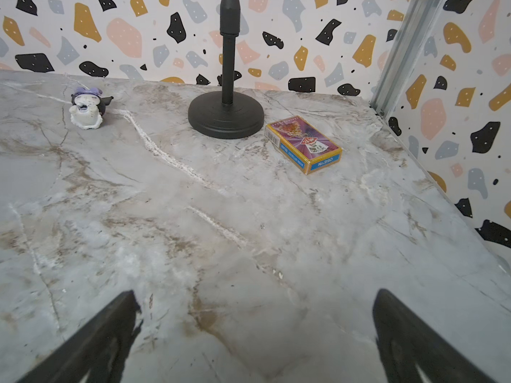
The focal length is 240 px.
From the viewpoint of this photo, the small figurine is 0.298 m away.
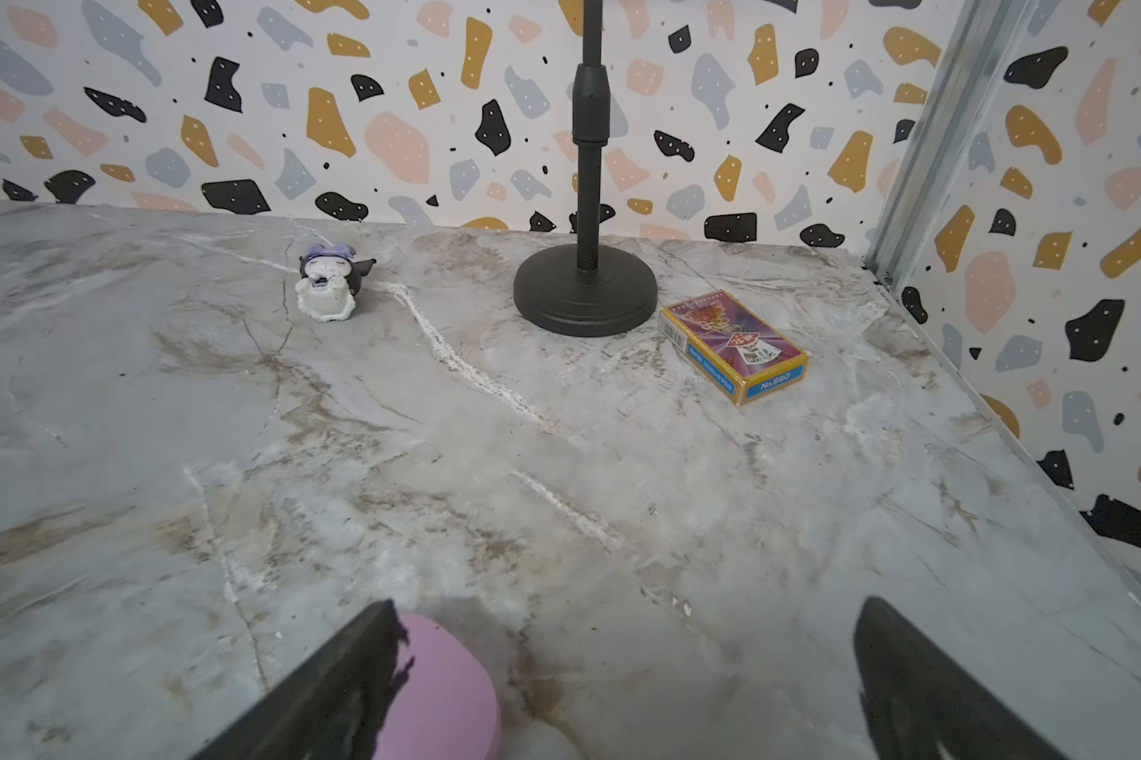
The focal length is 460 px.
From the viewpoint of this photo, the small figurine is 0.309 m away.
